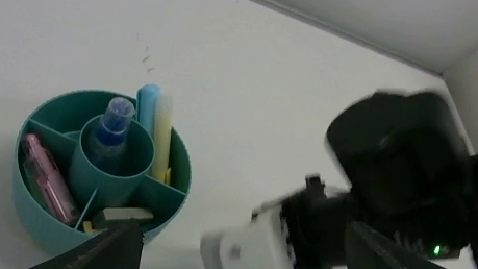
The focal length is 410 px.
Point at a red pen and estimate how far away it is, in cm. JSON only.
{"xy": [58, 199], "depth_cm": 33.9}
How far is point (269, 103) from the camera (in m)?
0.632
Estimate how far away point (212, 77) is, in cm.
59.8
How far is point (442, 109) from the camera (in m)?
0.212
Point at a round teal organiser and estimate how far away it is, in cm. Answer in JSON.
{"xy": [63, 121], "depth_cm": 38.1}
